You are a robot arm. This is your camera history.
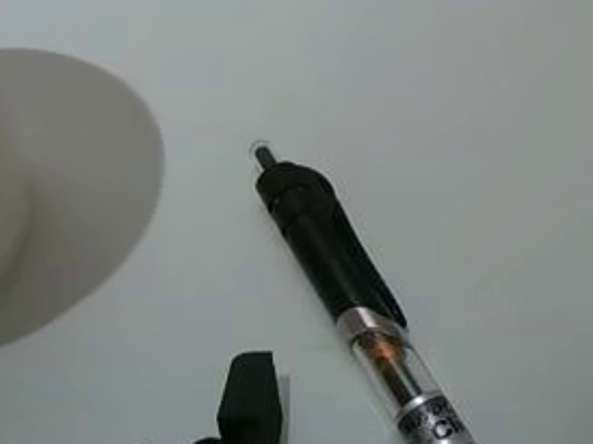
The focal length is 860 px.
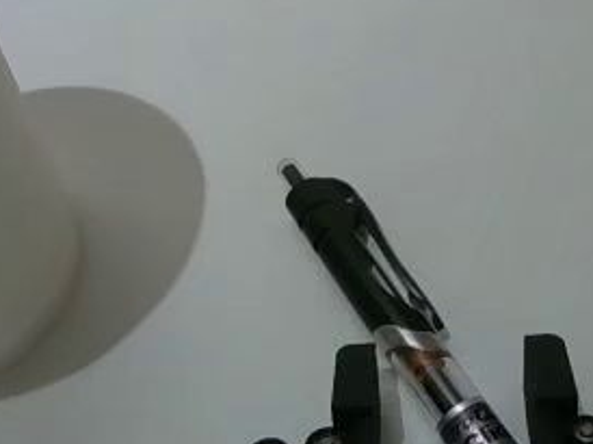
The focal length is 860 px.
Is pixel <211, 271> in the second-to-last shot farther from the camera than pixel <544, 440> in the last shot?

yes

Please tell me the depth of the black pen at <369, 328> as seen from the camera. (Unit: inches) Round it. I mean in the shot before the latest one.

about 7 in

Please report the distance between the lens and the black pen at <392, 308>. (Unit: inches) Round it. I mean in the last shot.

about 8 in

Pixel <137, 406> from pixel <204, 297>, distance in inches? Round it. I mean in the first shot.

about 1 in

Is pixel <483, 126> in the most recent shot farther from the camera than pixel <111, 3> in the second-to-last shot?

no

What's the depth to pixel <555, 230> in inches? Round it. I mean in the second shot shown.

about 8 in

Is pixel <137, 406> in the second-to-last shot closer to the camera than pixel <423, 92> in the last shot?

yes

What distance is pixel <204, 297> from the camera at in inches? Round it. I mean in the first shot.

about 8 in

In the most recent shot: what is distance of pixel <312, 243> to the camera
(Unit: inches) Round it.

about 8 in

